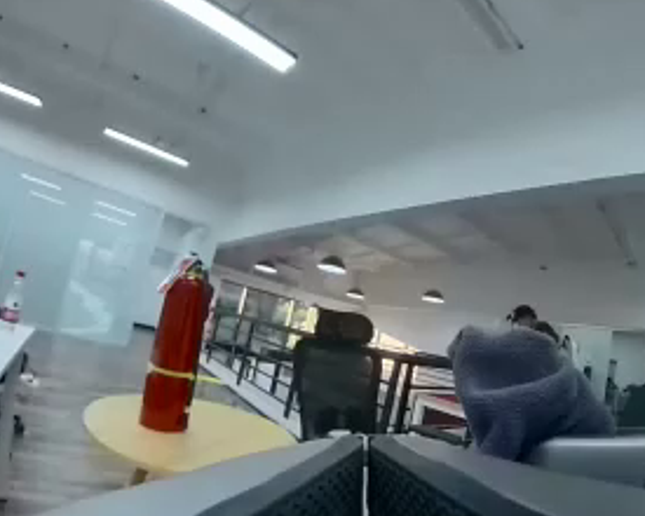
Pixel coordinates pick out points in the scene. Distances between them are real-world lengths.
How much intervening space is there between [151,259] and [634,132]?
6.25 m

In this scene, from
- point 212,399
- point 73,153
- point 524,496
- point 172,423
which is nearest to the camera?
point 524,496

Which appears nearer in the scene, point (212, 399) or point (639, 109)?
point (639, 109)

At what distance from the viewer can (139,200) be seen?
552.1 cm

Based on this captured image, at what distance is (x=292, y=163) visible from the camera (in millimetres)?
4772

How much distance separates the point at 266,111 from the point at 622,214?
524.8 centimetres

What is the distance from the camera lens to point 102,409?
0.87 m

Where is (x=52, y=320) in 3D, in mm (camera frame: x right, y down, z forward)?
(-4060, 904, 4697)

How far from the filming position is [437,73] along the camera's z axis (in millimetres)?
2991

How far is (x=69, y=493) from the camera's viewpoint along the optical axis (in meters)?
1.37

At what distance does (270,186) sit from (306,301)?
2113 mm

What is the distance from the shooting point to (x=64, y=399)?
250.4cm

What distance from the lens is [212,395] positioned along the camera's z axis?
3.98 m

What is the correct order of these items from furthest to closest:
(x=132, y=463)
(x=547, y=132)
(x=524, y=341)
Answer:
(x=547, y=132), (x=132, y=463), (x=524, y=341)

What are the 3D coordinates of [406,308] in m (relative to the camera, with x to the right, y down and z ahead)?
(1.493, 0.903, 6.130)

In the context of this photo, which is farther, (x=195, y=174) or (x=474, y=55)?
(x=195, y=174)

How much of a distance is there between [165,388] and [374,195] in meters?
2.70

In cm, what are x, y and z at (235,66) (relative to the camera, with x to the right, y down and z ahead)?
(-106.7, -227.3, 394.1)

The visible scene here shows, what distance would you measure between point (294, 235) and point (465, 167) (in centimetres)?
247.2

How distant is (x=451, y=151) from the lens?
8.710ft

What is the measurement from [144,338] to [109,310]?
0.79 meters

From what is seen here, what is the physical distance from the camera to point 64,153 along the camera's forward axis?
192.70 inches

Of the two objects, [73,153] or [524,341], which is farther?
[73,153]
